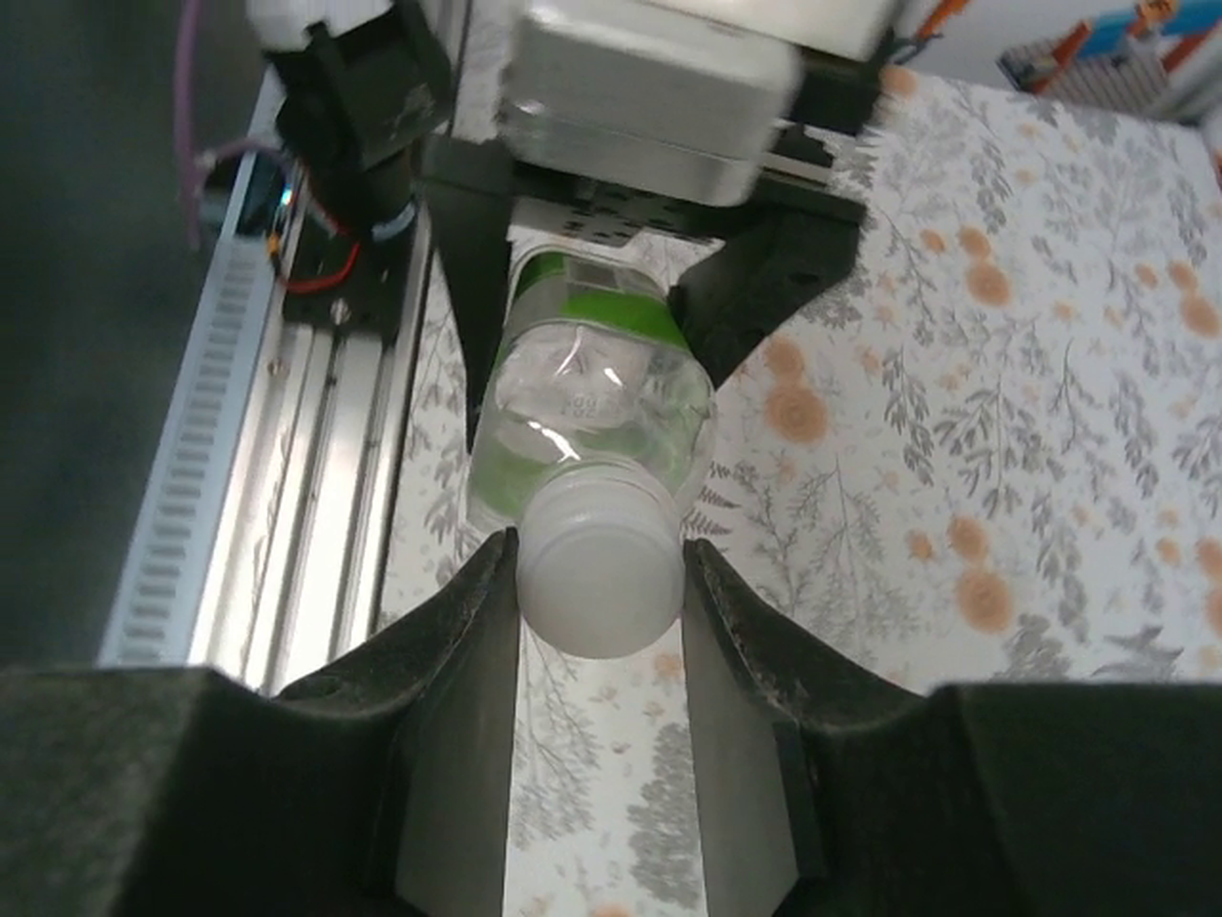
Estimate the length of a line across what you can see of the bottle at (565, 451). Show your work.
Physical span ~ 5.7 cm
Endpoints: (477, 435), (702, 478)
Span in the image = sqrt((702 - 477)**2 + (478 - 435)**2) = 229 px
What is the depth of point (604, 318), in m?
0.18
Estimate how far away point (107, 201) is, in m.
0.47
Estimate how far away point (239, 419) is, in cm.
43.8
